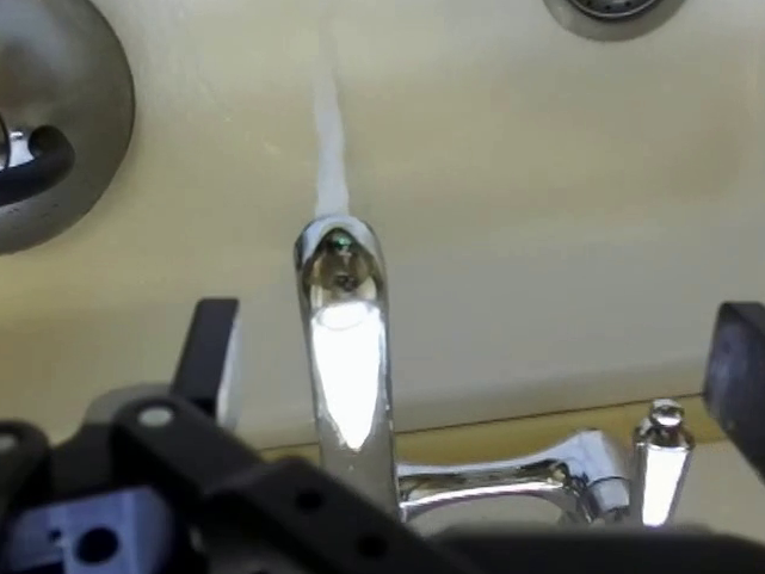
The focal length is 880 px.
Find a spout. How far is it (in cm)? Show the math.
Position in the image: (339, 261)
Opposite edges: (311, 371), (388, 361)
Size in pixels = √((388 - 311)² + (371 - 361)²) = 78 px
Physical size ≈ 2.5 cm
Depth = focal length · physical size / size in pixels = 880 · 2.5 / 78 = 28.2 cm
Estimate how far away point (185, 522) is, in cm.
10.1
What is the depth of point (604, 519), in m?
0.34
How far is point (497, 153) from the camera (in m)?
0.64
